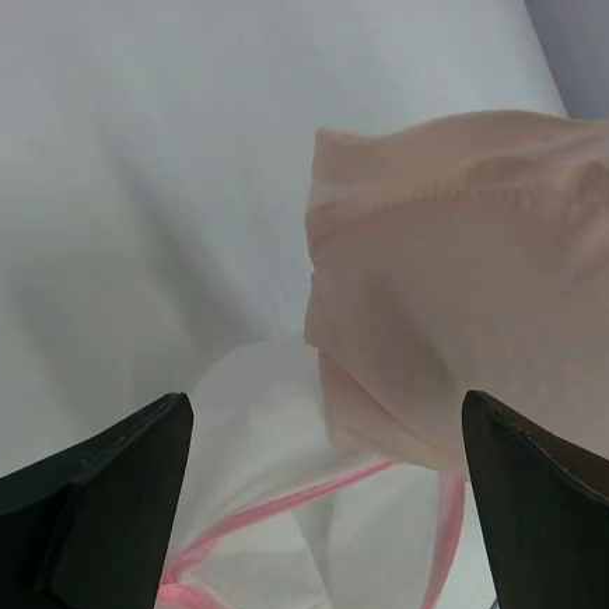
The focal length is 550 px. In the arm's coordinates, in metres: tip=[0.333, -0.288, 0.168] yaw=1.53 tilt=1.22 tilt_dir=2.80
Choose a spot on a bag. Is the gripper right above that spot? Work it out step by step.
Bag: pixel (272, 560)
Going straight down, the gripper lands at: (136, 434)
Gap right in the image ≈ 0.058 m
Gap up in the image ≈ -0.059 m
Image right, in the arm's axes = (cos(yaw), sin(yaw)) = (cos(1.53), sin(1.53)) = (0.041, 0.999)
Image up, in the arm's axes = (-sin(yaw), cos(yaw)) = (-0.999, 0.041)
Move = gap right · image right + gap up · image up = 0.058 · (0.041, 0.999) + (-0.059) · (-0.999, 0.041) = (0.061, 0.056) m
Goal = tip + move = (0.333, -0.288) + (0.061, 0.056) = (0.394, -0.232) m
Distance to move = √(0.061² + 0.056²) = 0.083 m
Lined up (within 0.02 m)? 0.083 ≥ 0.02, so no
